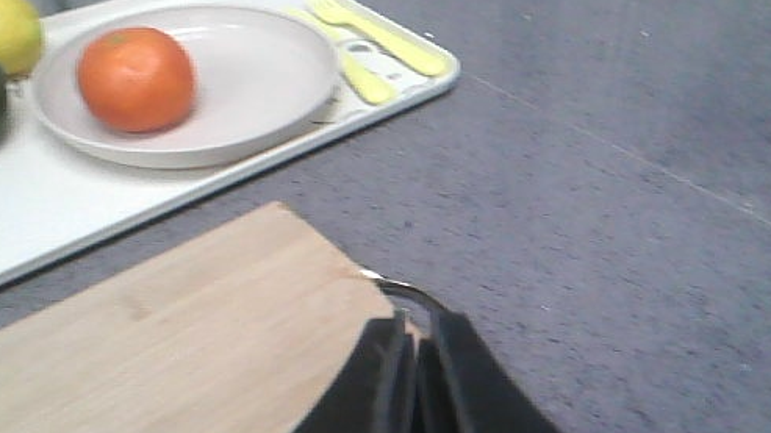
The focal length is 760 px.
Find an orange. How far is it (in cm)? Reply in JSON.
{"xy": [135, 72], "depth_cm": 46.0}
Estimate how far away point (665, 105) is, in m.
0.545
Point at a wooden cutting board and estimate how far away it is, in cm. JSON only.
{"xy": [86, 425], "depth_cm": 31.0}
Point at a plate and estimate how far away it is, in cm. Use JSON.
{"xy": [266, 69], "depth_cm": 57.0}
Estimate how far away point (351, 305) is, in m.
0.364
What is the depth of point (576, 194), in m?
0.459
